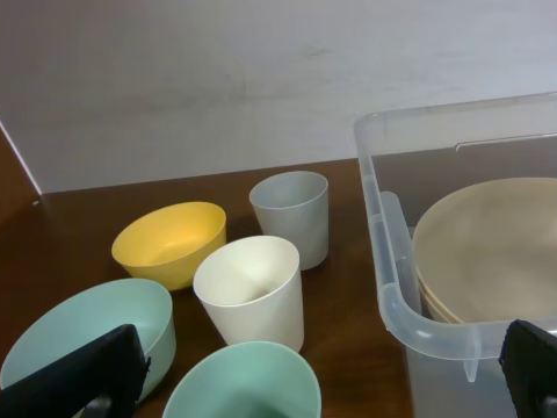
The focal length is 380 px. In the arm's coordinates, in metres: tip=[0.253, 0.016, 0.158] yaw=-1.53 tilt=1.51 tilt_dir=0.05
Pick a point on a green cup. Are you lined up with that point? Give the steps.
Green cup: at (252, 382)
Going straight down, the gripper lands: below the image
Error right in the image ≈ -0.056 m
Error up in the image ≈ 0.071 m
Image right, in the arm's axes = (cos(yaw), sin(yaw)) = (cos(-1.53), sin(-1.53)) = (0.041, -0.999)
Image up, in the arm's axes = (-sin(yaw), cos(yaw)) = (0.999, 0.041)
Move = error right * image right + error up * image up = -0.056 * (0.041, -0.999) + 0.071 * (0.999, 0.041) = (0.069, 0.059) m
Target = tip + move = (0.253, 0.016) + (0.069, 0.059) = (0.322, 0.075) m
Distance to move = sqrt(0.069^2 + 0.059^2) = 0.091 m
Lined up (within 0.02 m)? 0.091 >= 0.02, so no
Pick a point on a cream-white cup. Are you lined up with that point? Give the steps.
Cream-white cup: at (247, 276)
Going straight down, the gripper lands: below the image
Error right in the image ≈ -0.080 m
Error up in the image ≈ 0.175 m
Image right, in the arm's axes = (cos(yaw), sin(yaw)) = (cos(-1.53), sin(-1.53)) = (0.041, -0.999)
Image up, in the arm's axes = (-sin(yaw), cos(yaw)) = (0.999, 0.041)
Move = error right * image right + error up * image up = -0.080 * (0.041, -0.999) + 0.175 * (0.999, 0.041) = (0.172, 0.087) m
Target = tip + move = (0.253, 0.016) + (0.172, 0.087) = (0.425, 0.103) m
Distance to move = sqrt(0.172^2 + 0.087^2) = 0.193 m
Lined up (within 0.02 m)? 0.193 >= 0.02, so no
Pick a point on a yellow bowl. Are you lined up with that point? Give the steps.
Yellow bowl: at (161, 247)
Going straight down, the gripper lands: below the image
Error right in the image ≈ -0.216 m
Error up in the image ≈ 0.296 m
Image right, in the arm's axes = (cos(yaw), sin(yaw)) = (cos(-1.53), sin(-1.53)) = (0.041, -0.999)
Image up, in the arm's axes = (-sin(yaw), cos(yaw)) = (0.999, 0.041)
Move = error right * image right + error up * image up = -0.216 * (0.041, -0.999) + 0.296 * (0.999, 0.041) = (0.287, 0.228) m
Target = tip + move = (0.253, 0.016) + (0.287, 0.228) = (0.540, 0.244) m
Distance to move = sqrt(0.287^2 + 0.228^2) = 0.367 m
Lined up (within 0.02 m)? 0.367 >= 0.02, so no
